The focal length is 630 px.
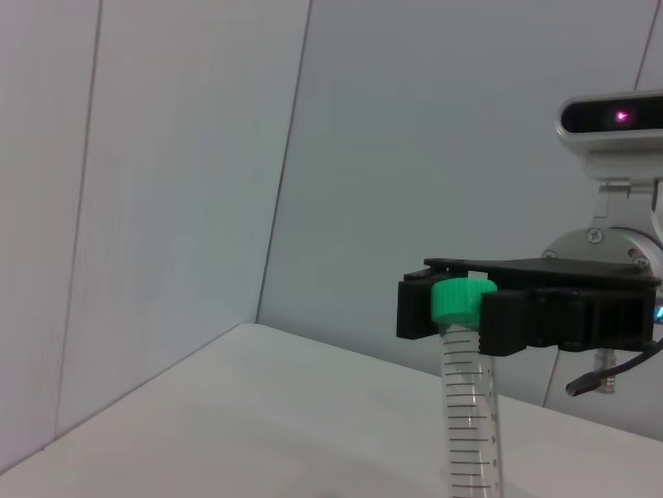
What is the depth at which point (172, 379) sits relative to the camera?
64.5cm

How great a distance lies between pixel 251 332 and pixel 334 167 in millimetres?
237

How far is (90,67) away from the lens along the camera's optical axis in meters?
0.426

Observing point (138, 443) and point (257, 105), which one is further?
point (257, 105)

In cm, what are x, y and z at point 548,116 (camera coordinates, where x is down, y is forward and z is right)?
(-15.2, 71.6, 25.2)

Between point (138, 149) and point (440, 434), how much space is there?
1.326 feet

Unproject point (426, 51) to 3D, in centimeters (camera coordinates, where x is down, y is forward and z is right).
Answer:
(-23.4, 74.2, 11.9)

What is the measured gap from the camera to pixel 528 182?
73.6 cm

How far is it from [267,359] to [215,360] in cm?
6.3

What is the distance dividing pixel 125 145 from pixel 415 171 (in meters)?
0.389

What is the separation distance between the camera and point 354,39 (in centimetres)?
76.4

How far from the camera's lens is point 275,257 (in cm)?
84.9

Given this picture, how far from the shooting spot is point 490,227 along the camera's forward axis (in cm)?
75.8

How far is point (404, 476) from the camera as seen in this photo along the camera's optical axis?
0.557 m

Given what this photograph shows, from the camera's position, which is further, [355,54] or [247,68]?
[355,54]

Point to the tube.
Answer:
[468, 414]

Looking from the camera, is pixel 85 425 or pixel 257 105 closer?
pixel 85 425

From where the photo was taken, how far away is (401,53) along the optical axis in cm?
75.1
